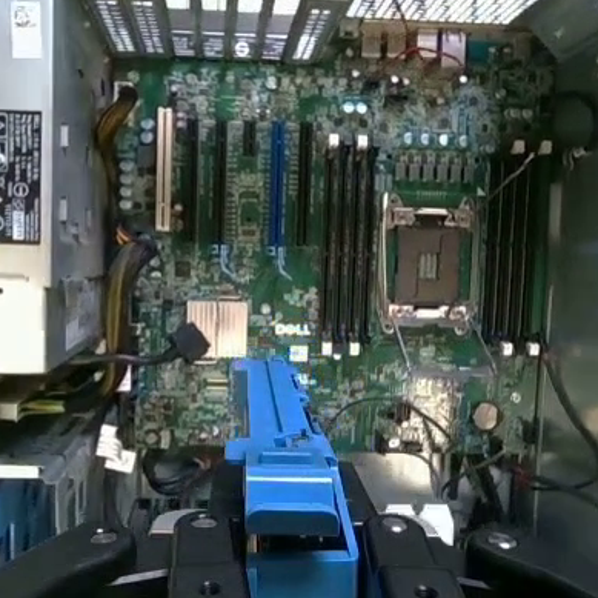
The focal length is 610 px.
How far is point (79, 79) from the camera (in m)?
0.347
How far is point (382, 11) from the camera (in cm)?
39.2
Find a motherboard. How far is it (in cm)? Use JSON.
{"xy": [322, 209], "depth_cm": 45.1}
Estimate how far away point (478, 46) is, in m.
0.439
